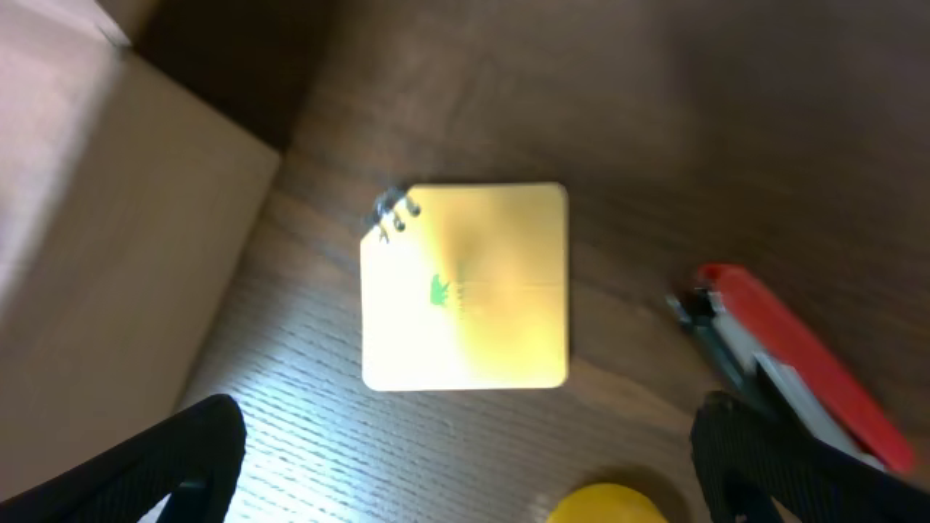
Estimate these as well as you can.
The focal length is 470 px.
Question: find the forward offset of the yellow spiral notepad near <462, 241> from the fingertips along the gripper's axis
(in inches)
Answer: 4.1 inches ahead.

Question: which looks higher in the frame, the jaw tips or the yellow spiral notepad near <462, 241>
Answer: The yellow spiral notepad near <462, 241> is higher in the frame.

